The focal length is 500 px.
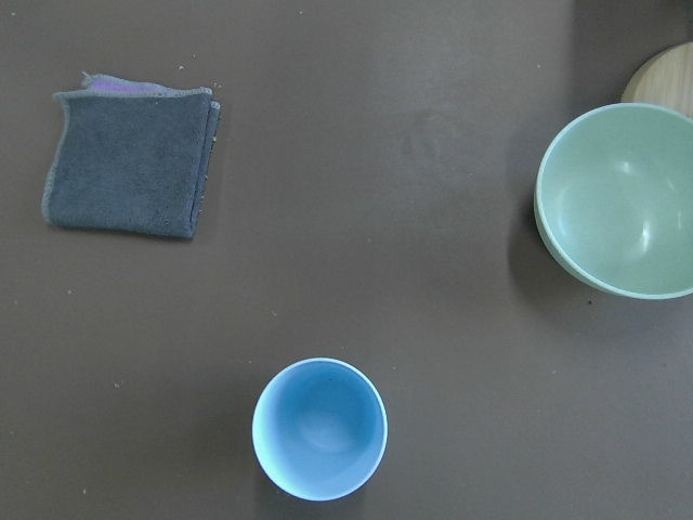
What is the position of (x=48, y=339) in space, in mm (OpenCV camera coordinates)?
(-232, 63, 387)

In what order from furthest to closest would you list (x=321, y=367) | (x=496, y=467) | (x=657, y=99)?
1. (x=657, y=99)
2. (x=496, y=467)
3. (x=321, y=367)

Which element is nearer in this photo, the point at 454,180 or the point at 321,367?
the point at 321,367

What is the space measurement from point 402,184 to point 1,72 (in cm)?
36.7

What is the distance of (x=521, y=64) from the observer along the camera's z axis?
41.0cm

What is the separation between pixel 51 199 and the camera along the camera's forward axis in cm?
39.6

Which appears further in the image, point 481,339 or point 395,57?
point 395,57

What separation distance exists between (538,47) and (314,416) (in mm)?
345

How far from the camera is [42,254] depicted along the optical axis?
15.81 inches

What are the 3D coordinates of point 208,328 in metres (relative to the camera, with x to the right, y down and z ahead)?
(-0.106, 0.054, 0.381)

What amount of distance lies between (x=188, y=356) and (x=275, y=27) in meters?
0.28

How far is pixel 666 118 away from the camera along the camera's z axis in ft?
1.11

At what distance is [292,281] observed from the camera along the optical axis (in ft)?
1.26

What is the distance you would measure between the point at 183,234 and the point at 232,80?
5.49 inches

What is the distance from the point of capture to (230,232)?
39.6cm

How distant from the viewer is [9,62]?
1.446 feet

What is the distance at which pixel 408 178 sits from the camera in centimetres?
39.6

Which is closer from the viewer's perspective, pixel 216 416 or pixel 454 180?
pixel 216 416

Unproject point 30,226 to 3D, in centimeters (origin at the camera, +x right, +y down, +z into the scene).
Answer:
(-25.8, -2.6, 40.7)

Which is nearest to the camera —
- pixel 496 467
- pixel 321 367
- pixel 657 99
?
pixel 321 367

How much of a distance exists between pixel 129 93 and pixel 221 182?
0.11 m

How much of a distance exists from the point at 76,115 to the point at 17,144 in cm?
5.9

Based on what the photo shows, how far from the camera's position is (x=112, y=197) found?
39.7 cm
